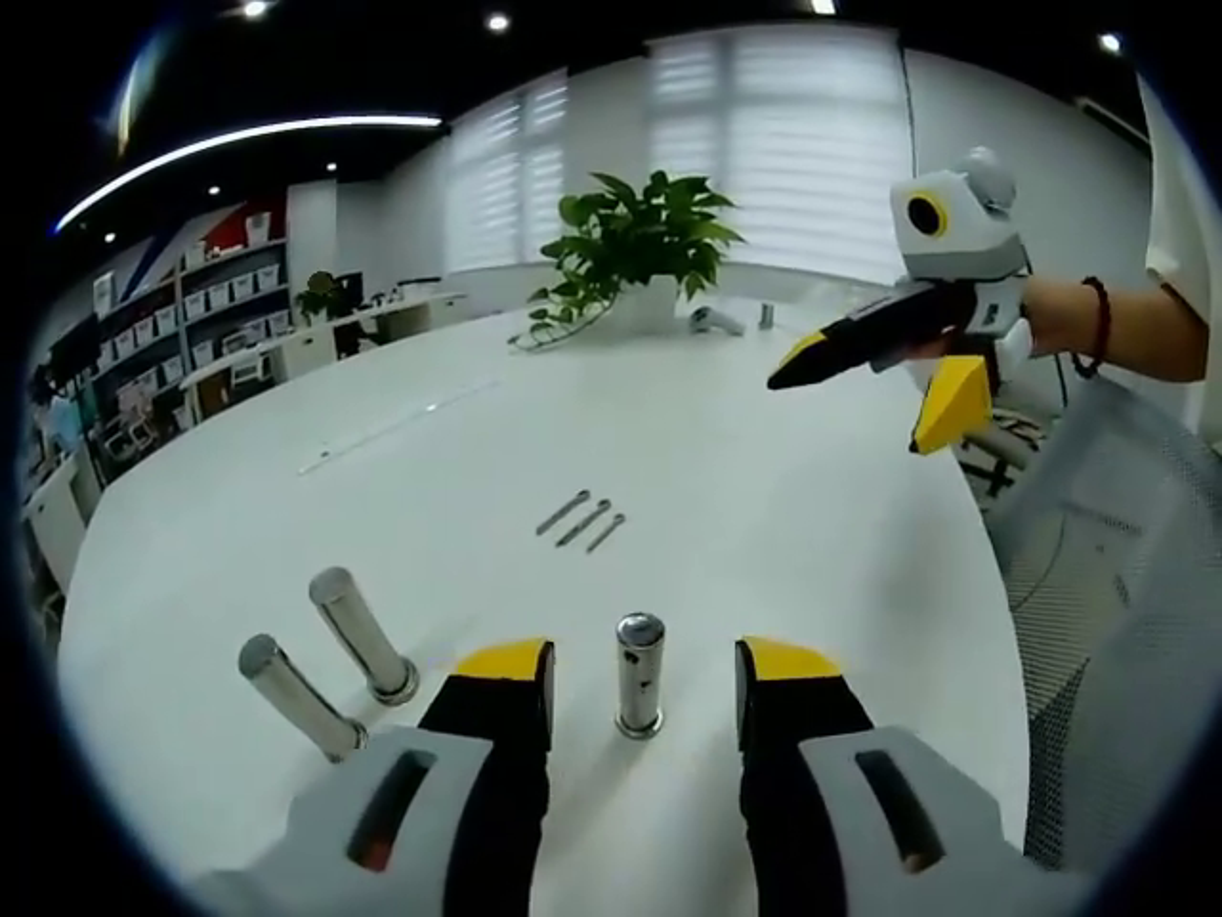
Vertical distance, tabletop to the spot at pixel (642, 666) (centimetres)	5.3
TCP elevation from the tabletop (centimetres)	4.9
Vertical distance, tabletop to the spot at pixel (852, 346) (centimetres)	11.7
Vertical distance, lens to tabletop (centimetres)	15.7
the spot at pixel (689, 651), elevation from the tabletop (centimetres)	0.0
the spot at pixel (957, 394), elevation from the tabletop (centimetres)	12.3
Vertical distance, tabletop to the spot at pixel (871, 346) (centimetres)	12.0
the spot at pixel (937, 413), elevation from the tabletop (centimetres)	11.4
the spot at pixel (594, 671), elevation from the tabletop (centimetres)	0.0
